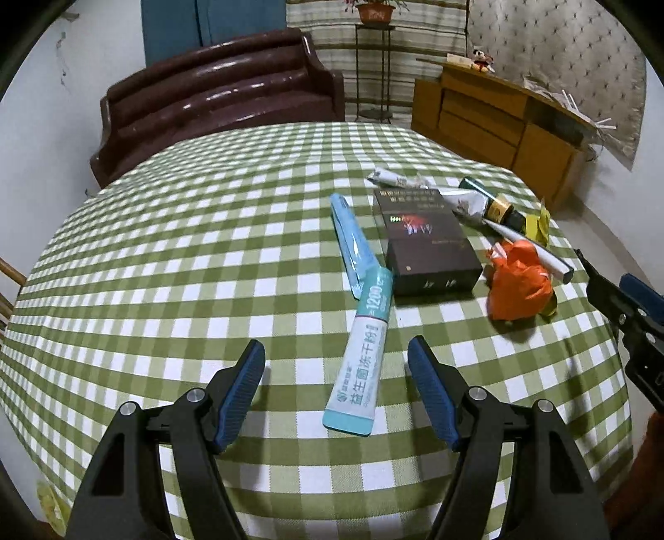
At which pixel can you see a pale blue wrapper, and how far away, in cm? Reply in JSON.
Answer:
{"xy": [351, 245], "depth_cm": 16.8}

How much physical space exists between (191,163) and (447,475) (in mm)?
473

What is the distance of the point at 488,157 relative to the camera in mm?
1317

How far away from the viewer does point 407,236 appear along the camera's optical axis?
0.153m

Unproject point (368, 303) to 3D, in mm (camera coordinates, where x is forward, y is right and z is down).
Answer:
(135, 18, 14)

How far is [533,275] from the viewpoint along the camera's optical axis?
10.9 cm

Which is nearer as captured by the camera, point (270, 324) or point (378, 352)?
point (378, 352)

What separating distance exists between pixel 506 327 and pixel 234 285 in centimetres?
18.1

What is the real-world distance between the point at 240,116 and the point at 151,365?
67.82 inches

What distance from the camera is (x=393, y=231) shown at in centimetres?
15.6

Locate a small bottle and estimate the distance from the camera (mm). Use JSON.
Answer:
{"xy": [493, 207], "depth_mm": 183}

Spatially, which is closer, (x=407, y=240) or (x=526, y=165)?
(x=407, y=240)

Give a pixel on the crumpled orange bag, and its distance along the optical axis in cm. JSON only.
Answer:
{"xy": [518, 286], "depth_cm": 11.3}

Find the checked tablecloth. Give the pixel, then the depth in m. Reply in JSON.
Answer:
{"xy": [174, 266], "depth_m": 0.178}

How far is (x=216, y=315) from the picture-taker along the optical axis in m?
0.148

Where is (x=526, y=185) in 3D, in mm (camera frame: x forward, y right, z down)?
(1138, 1162, -564)

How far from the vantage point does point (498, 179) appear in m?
0.237

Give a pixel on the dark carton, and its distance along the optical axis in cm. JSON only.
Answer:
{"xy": [427, 245], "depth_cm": 14.8}

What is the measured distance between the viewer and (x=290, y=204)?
217 millimetres

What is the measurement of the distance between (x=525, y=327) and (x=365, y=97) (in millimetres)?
2298

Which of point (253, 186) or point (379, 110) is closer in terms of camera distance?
point (253, 186)

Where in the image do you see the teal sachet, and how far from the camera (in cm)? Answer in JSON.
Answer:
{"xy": [365, 353], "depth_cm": 12.2}

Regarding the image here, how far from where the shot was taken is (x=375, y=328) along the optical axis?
12.7 cm
